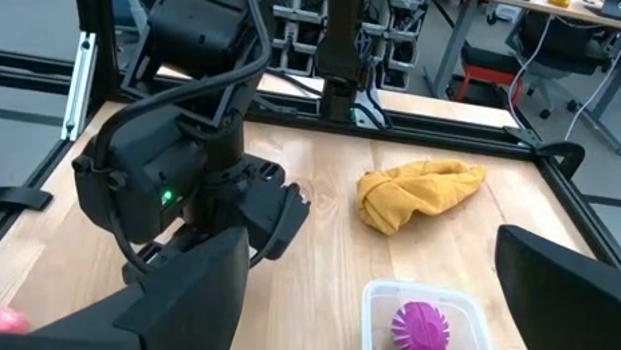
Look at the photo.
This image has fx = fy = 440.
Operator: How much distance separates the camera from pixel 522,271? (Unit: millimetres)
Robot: Close to 91 millimetres.
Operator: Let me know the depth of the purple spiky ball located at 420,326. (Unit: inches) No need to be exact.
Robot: Approximately 16 inches.
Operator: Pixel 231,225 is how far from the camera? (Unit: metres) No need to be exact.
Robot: Its depth is about 0.36 metres.
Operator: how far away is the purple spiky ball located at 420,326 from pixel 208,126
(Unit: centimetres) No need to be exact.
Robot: Looks like 27 centimetres.
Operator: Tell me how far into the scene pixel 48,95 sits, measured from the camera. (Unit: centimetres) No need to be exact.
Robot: I'd say 207 centimetres.
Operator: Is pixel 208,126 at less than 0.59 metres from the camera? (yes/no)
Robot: yes
